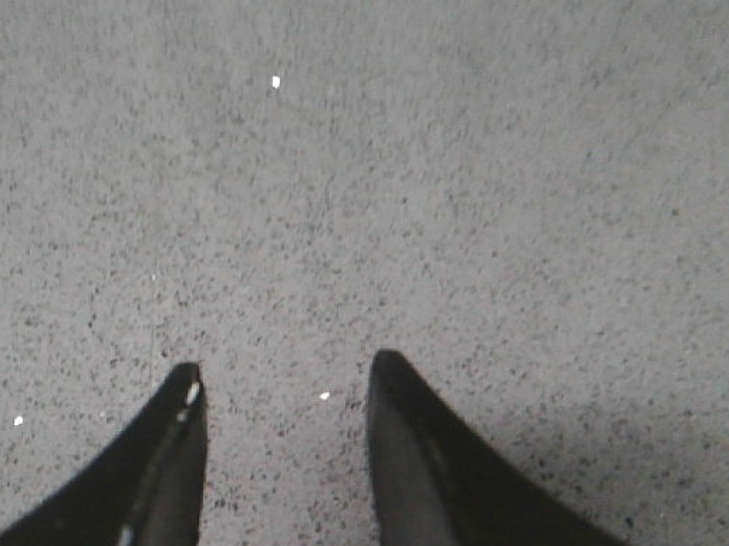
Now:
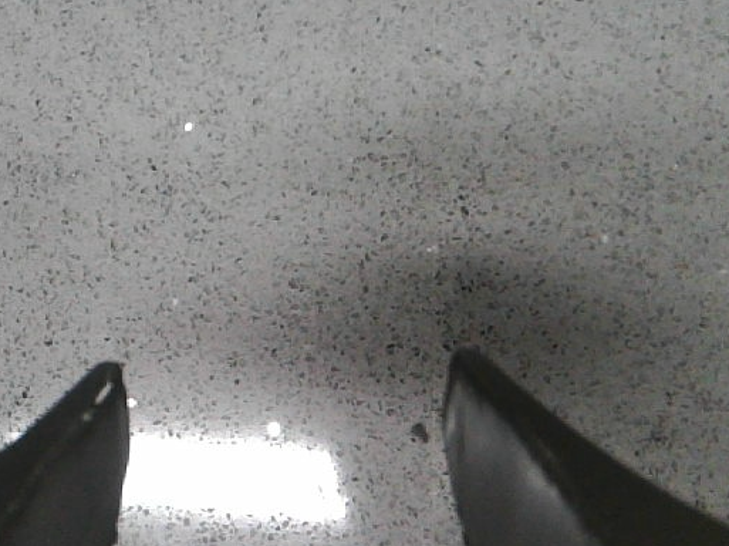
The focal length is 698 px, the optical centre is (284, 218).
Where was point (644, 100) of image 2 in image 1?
[320, 148]
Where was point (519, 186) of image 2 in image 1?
[226, 220]
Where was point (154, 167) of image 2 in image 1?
out of view
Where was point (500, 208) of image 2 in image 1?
[211, 238]
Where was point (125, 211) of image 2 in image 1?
out of view
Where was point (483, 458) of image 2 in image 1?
on the gripper
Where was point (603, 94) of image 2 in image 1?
[289, 148]
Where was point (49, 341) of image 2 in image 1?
out of view
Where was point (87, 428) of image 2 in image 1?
on the gripper
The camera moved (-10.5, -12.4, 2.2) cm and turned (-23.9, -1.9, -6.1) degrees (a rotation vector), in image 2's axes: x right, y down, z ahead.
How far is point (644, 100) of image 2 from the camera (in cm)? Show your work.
In image 1: (320, 148)
Lens distortion: small
Corrected for the turn = (320, 148) rotated by (23.9, 1.9, 6.1) degrees = (376, -172)
Disparity in y = -172 - 100 = -272 px
Pixels from centre = -172 - 218 = -390 px
Depth = (focal length × move down - pixels from centre × move ahead) / disparity = (698 × (-12.4) - (-390) × 2.2) / (-272) = (-8655.2 - (-858)) / (-272) = -7797.2 / (-272) = 28.7 cm
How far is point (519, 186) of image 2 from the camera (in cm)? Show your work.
In image 1: (226, 220)
Lens distortion: small
Corrected for the turn = (226, 220) rotated by (23.9, 1.9, 6.1) degrees = (262, -94)
Disparity in y = -94 - 186 = -280 px
Pixels from centre = -94 - 218 = -312 px
Depth = (focal length × move down - pixels from centre × move ahead) / disparity = (698 × (-12.4) - (-312) × 2.2) / (-280) = (-8655.2 - (-686.4)) / (-280) = -7968.8 / (-280) = 28.5 cm
